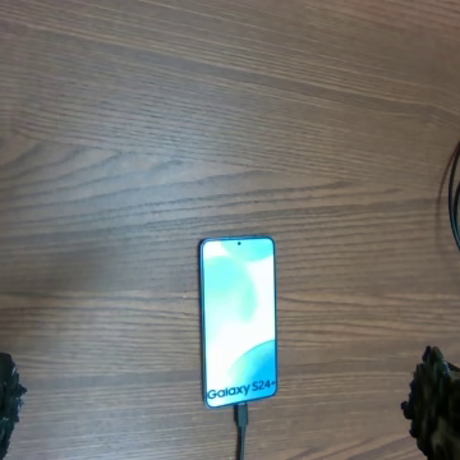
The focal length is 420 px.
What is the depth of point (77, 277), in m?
0.348
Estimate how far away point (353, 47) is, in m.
0.445
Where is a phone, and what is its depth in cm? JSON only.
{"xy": [239, 308], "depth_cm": 39.3}
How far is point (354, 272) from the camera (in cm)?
45.1
